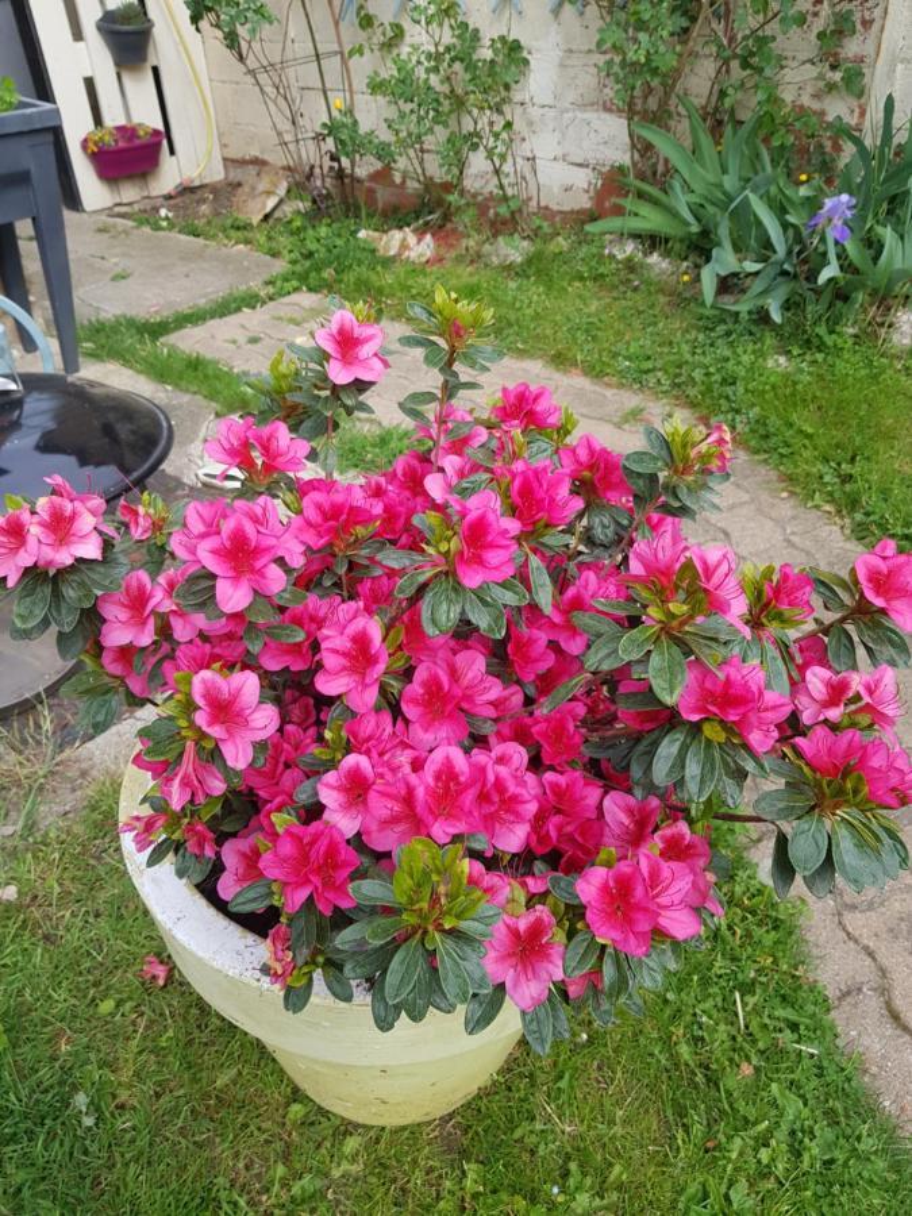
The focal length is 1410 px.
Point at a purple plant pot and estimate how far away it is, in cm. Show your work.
Pixel: (127, 154)
Opposite edges: (92, 164), (164, 141)
Span in pixels = √((164 − 92)² + (164 − 141)²) = 76 px
Physical span ≈ 18.9 cm
Distance = focal length × physical span / span in pixels = 1410 × 18.9 / 76 = 350.6 cm
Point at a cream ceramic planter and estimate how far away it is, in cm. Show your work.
Pixel: (326, 1022)
Opposite edges: (123, 854), (458, 1103)
Span in pixels = √((458 − 123)² + (1103 − 854)²) = 417 px
Physical span ≈ 34.2 cm
Distance = focal length × physical span / span in pixels = 1410 × 34.2 / 417 = 115.6 cm
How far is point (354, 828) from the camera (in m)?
1.03
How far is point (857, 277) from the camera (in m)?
2.28
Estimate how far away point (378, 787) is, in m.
1.03
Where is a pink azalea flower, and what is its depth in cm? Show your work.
Pixel: (735, 700)
Opposite edges: (688, 678), (782, 720)
Span in pixels = √((782 − 688)² + (720 − 678)²) = 103 px
Physical span ≈ 7.4 cm
Distance = focal length × physical span / span in pixels = 1410 × 7.4 / 103 = 101.3 cm
